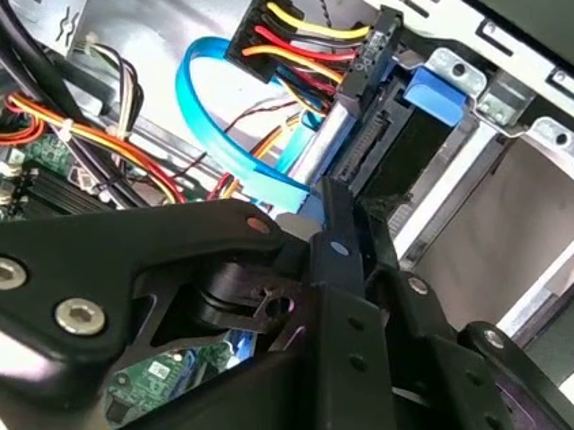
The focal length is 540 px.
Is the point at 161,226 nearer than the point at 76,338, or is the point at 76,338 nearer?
the point at 76,338

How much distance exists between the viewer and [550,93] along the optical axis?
140 millimetres

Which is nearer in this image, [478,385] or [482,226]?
[478,385]

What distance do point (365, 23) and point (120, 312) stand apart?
261mm

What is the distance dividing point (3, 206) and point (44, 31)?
0.403 feet

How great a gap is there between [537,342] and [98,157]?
0.201 m

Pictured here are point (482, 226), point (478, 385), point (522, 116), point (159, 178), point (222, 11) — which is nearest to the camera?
point (478, 385)

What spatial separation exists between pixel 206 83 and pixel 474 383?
264 mm

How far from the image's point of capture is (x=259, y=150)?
25.8 centimetres

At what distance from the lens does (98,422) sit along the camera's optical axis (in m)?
0.071

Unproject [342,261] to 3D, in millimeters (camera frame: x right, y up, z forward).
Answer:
(12, -10, 114)

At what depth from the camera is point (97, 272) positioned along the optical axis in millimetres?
78

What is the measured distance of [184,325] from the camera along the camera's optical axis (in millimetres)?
108

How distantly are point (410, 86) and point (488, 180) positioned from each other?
0.168 metres

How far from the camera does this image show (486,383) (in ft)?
0.296

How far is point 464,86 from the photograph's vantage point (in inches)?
5.96

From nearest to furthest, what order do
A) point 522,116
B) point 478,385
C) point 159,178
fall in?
1. point 478,385
2. point 522,116
3. point 159,178

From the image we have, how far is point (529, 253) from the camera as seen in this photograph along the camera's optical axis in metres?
0.212

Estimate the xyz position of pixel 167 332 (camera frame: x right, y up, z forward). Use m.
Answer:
(-0.024, -0.023, 0.106)

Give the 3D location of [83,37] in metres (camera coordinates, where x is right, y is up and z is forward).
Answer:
(-0.102, 0.089, 0.279)

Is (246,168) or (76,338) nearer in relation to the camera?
(76,338)

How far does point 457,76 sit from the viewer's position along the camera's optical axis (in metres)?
0.151

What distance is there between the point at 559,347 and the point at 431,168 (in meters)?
0.067
